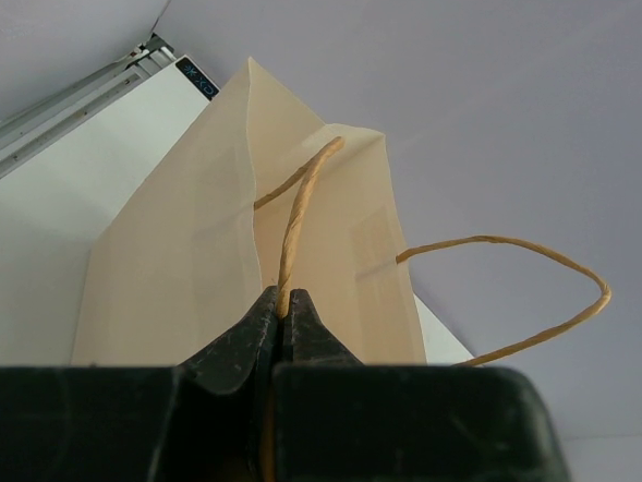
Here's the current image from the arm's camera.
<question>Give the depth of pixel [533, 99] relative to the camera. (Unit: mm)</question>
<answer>About 548 mm.</answer>
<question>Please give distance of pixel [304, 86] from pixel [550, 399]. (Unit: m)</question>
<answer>About 0.827 m.</answer>
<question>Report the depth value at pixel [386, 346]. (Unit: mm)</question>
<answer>About 257 mm.</answer>
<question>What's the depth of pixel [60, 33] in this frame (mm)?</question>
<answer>About 407 mm.</answer>
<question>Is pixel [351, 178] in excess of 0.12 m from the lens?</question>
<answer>Yes.</answer>
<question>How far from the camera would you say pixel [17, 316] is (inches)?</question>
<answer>About 14.7 in.</answer>
